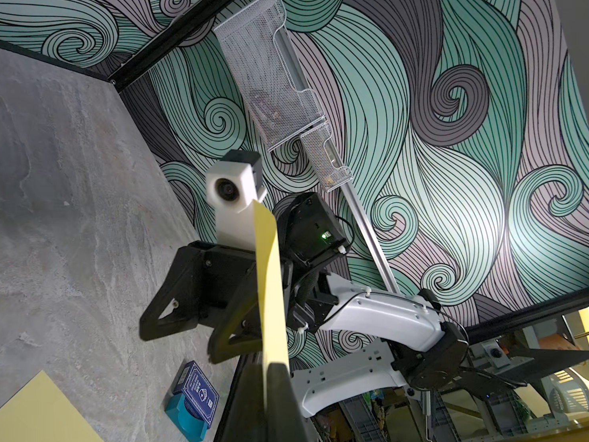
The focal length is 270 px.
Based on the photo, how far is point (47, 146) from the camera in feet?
1.265

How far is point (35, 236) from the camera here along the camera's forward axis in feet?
1.040

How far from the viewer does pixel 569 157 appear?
707 mm

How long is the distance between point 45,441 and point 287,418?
354mm

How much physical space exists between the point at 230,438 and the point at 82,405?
1.211 feet

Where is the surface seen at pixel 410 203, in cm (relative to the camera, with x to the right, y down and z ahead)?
(30.1, -4.1, 74.9)

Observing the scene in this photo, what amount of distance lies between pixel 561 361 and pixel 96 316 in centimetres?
93.7

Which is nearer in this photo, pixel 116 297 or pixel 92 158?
pixel 116 297

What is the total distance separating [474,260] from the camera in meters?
0.778

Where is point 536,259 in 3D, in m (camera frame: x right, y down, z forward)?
(0.623, 0.095, 0.771)

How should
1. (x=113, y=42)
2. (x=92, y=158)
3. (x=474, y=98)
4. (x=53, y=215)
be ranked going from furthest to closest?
(x=474, y=98) → (x=113, y=42) → (x=92, y=158) → (x=53, y=215)

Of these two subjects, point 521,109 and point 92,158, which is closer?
point 92,158

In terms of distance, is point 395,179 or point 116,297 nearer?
point 116,297

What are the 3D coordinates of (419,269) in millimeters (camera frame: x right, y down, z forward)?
(343, 129, 793)

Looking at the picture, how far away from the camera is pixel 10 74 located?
14.83 inches

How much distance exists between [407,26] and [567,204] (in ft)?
1.845

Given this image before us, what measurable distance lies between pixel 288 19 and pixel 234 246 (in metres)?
0.618

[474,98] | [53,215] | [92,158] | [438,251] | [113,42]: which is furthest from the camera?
[438,251]

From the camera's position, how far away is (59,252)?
33.8cm

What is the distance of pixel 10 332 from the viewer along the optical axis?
0.832 feet

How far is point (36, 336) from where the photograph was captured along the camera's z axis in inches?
10.80

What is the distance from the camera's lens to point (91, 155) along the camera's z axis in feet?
1.524

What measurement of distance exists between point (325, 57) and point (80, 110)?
1.812ft
